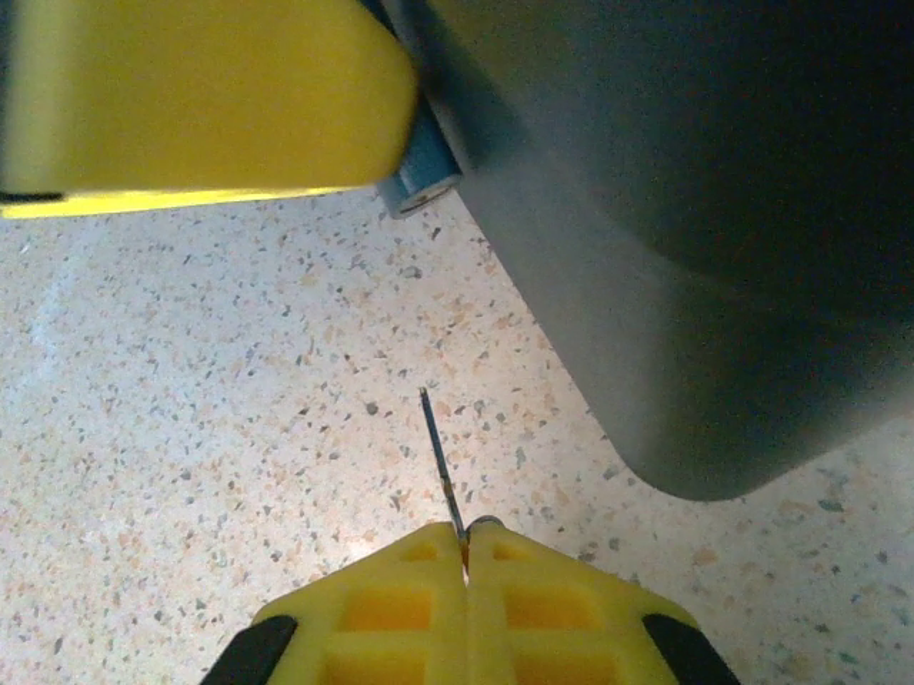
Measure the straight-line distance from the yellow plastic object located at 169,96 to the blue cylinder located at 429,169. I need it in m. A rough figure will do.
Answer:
0.03 m
